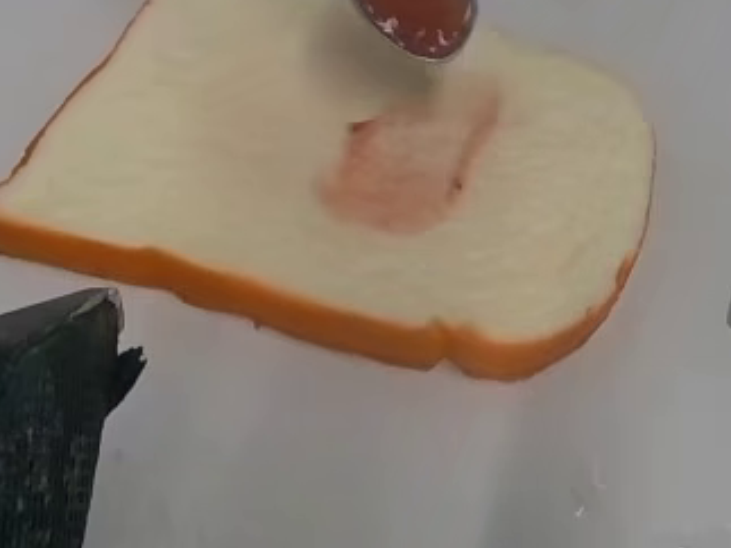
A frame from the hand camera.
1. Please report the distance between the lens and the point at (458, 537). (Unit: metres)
~0.17 m
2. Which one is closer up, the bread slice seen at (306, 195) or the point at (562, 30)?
the bread slice seen at (306, 195)
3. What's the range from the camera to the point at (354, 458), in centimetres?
~18 cm
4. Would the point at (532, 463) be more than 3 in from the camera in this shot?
yes
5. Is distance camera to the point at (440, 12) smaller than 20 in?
yes
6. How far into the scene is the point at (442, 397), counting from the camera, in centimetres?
~19 cm
